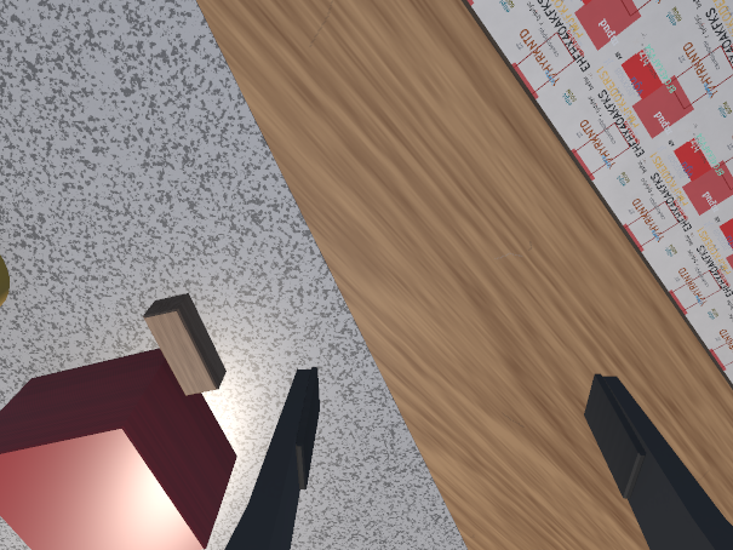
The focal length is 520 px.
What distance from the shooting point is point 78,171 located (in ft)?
0.79

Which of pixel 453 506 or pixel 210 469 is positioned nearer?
pixel 210 469

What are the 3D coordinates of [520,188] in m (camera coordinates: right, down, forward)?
(0.071, -0.040, 0.236)

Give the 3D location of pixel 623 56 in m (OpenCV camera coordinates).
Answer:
(0.472, -0.402, 0.944)

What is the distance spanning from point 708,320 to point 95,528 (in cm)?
132.3

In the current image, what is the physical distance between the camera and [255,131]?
0.23 m

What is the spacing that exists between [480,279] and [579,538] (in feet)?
0.71

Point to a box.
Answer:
[107, 463]

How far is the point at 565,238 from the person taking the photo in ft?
0.81

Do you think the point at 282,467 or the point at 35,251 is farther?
the point at 35,251

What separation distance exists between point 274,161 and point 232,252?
53 mm

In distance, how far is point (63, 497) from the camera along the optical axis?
25.2 centimetres

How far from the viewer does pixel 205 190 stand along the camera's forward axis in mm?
242

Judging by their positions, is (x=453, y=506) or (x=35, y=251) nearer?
(x=35, y=251)

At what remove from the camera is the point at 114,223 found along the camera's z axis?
25.2 cm

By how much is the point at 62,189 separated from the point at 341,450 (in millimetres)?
209

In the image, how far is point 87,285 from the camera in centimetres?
26.9

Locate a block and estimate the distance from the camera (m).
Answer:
(185, 344), 0.263 m

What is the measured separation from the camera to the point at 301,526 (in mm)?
353
